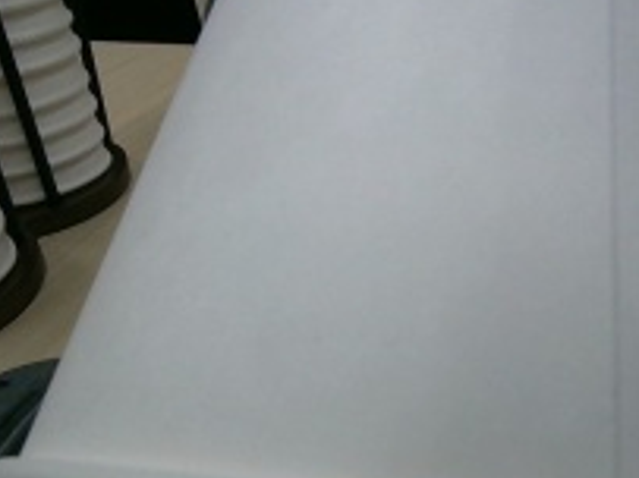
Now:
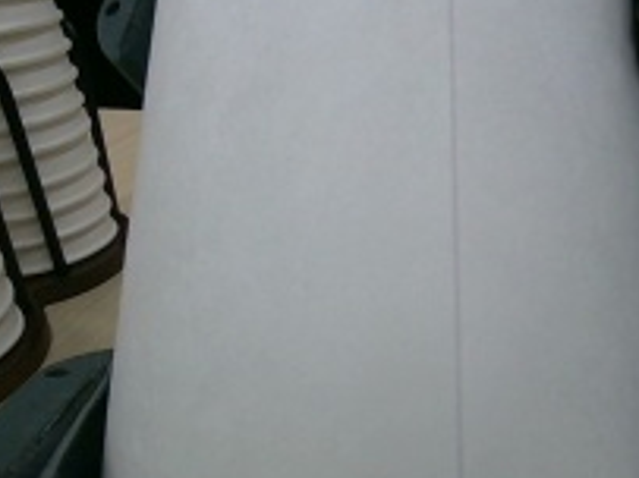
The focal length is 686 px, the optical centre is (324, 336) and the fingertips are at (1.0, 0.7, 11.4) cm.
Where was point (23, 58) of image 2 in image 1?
out of view
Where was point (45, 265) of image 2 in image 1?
[37, 195]
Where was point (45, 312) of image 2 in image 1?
[39, 244]
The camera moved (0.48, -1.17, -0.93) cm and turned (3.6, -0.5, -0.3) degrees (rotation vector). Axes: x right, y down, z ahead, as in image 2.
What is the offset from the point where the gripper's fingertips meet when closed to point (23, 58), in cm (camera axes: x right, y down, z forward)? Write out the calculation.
Same point in image 1: out of view, so can't triangulate
Depth by eye ≈ 29.3 cm
Right of the camera ≈ -13.0 cm
Down from the camera ≈ -12.0 cm
Offset = (right, down, depth) − fingertips = (-13.0, -12.0, 29.3) − (1.0, 0.7, 11.4) = (-14.0, -12.7, 17.9) cm
Between the fingers? no
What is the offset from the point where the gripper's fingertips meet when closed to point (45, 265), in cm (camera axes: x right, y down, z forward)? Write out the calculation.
Same point in image 1: (37, 195)
Lens distortion: small
With the camera's turn undone = (37, 195) rotated by (-3.6, 0.5, 0.3) degrees = (48, 238)
Parallax in y = 238 − 265 = -27 px
Pixels from centre = 238 − 336 = -98 px
Depth = (focal length × move down − pixels from centre × move ahead) ÷ parallax = (686 × (-1.17) − (-98) × (-0.93)) ÷ (-27) = (-802.62 − 91.14) ÷ (-27) = -893.76 ÷ (-27) = 33.1 cm
Right of the camera = (x − centre x) × depth ÷ focal length = (45 − 324) × 33.1 ÷ 686 = -13.5 cm
Down from the camera = (y − centre y) × depth ÷ focal length = (265 − 336) × 33.1 ÷ 686 = -3.4 cm
Offset = (right, down, depth) − fingertips = (-13.5, -3.4, 33.1) − (1.0, 0.7, 11.4) = (-14.5, -4.1, 21.7) cm
Between the fingers? no
